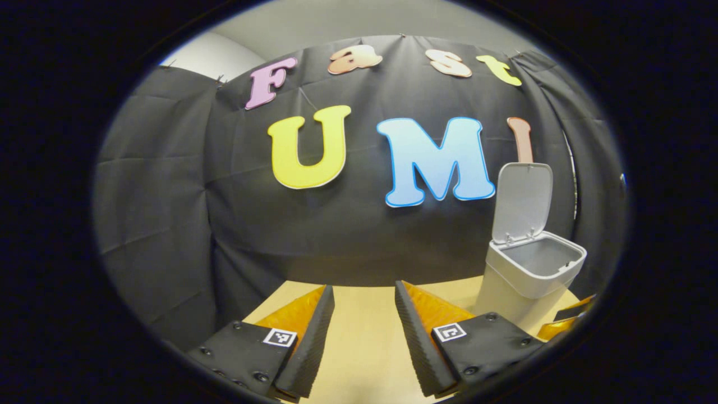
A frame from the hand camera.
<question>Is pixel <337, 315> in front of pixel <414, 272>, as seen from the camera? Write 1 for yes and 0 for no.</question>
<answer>1</answer>
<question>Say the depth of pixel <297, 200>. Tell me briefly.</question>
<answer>Somewhere near 65.3 cm.</answer>
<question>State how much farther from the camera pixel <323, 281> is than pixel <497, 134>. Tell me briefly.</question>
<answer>I'd say 21.3 cm.</answer>
